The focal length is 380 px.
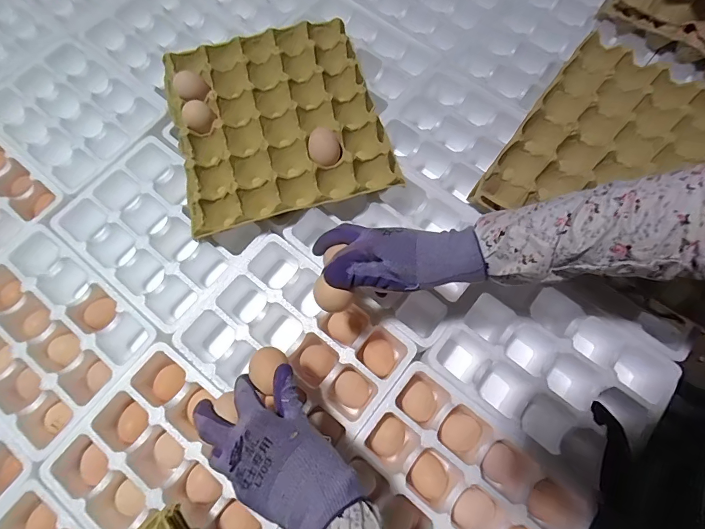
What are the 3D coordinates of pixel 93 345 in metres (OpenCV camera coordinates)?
(-0.311, 0.096, 0.460)

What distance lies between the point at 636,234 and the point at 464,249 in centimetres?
13.3

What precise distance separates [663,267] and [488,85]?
399mm

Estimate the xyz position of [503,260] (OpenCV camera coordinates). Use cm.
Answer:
(13.2, -0.3, 33.6)

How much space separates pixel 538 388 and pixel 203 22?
2.440ft

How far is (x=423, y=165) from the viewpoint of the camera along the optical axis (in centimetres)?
60.5

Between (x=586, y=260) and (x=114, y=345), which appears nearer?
(x=586, y=260)

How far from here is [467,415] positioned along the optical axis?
458 millimetres

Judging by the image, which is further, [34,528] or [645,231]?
[34,528]

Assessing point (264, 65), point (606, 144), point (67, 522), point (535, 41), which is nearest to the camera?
point (67, 522)

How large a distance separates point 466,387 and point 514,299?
129 millimetres

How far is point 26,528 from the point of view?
42.4cm

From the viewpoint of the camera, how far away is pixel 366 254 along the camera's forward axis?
366 millimetres

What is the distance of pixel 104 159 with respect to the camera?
555 mm

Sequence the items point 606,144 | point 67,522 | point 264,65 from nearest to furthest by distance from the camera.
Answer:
1. point 67,522
2. point 606,144
3. point 264,65

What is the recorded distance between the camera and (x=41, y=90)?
1.929 feet

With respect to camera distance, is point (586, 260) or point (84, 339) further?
point (84, 339)

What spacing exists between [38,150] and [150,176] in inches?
6.69

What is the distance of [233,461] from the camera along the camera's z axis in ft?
1.014

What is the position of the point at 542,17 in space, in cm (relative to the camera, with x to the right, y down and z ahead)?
(32.4, -42.1, 65.5)

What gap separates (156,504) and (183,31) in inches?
26.51

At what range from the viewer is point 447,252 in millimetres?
338

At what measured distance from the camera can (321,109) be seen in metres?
0.526
